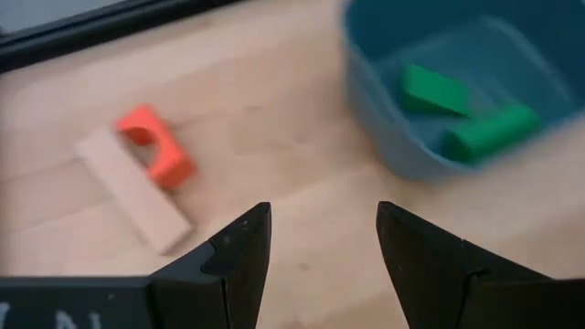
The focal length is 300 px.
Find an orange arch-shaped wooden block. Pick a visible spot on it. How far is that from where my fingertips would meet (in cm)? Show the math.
Where the fingertips would meet: at (322, 219), depth: about 11.0 cm
Orange arch-shaped wooden block: at (171, 167), depth: about 21.1 cm
Forward = object depth - fingertip depth = 21.1 - 11.0 = 10.1 cm
Right of the fingertips: about -9.8 cm
Down from the fingertips: about -1.9 cm
Total distance = sqrt(forward^2 + right^2 + down^2) = sqrt(10.1^2 + (-9.8)^2 + (-1.9)^2) = 14.2 cm
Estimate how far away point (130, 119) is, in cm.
22.3
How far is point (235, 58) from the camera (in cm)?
27.5
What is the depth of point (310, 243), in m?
0.220
